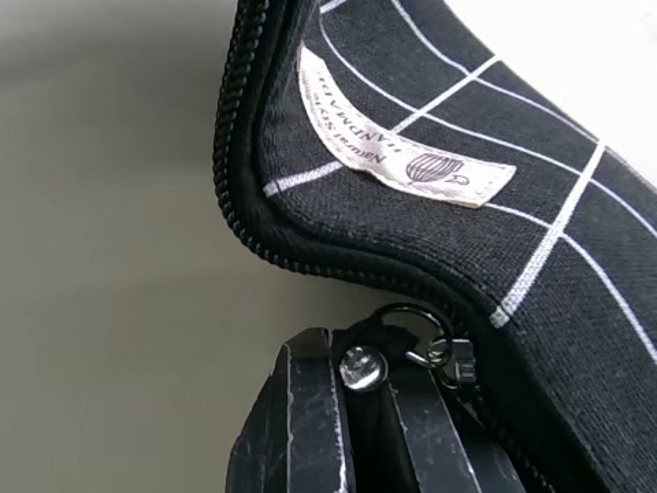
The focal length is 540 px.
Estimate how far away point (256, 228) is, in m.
0.09
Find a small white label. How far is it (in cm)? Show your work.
Location: (409, 144)
Opposite edges: (301, 93), (489, 200)
Size in pixels = sqrt((489 - 301)**2 + (200 - 93)**2) = 216 px
Real size ~ 4.1 cm
Distance from the camera = focal length * real size / size in pixels = 540 * 4.1 / 216 = 10.2 cm
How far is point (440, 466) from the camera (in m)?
0.06
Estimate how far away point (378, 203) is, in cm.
9.1
